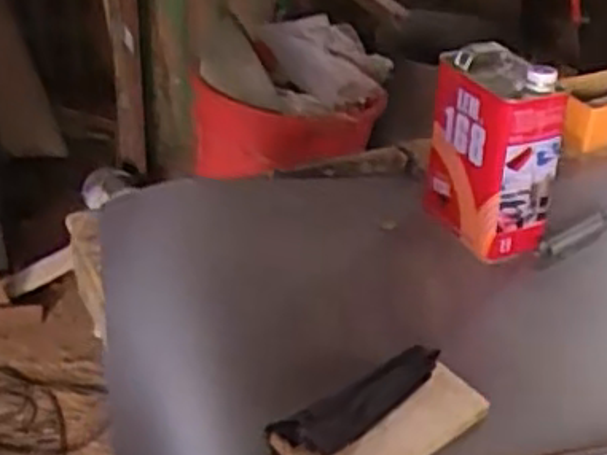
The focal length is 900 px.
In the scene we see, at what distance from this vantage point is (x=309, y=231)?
1.224 meters

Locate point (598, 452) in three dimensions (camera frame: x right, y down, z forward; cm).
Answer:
(30.1, 23.0, 92.6)

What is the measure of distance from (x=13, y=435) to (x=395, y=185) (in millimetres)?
1268

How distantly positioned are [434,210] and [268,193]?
252 mm

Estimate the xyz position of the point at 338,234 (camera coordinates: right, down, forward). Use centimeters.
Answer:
(4.8, 0.9, 121.6)

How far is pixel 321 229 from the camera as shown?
4.027 feet

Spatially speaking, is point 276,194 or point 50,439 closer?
point 276,194

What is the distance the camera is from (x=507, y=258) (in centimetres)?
125.9

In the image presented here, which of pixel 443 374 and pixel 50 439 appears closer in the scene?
pixel 443 374

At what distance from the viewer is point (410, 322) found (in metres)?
1.080

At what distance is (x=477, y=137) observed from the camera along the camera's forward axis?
1196 millimetres

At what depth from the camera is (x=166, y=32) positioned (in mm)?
2804

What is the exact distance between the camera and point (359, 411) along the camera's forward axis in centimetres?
92.7

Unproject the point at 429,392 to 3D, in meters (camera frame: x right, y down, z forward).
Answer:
(0.131, 0.170, 0.940)

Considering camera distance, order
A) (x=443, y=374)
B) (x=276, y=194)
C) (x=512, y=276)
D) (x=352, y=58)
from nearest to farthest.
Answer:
(x=443, y=374) → (x=512, y=276) → (x=276, y=194) → (x=352, y=58)

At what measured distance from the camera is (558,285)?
114.8cm

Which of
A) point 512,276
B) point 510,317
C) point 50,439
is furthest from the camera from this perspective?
point 50,439

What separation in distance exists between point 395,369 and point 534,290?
10.41 inches

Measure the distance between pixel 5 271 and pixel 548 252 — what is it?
1952mm

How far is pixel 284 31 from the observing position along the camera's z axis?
2723mm

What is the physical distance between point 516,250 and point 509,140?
0.188m

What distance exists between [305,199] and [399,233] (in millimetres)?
154

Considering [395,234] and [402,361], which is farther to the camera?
[395,234]
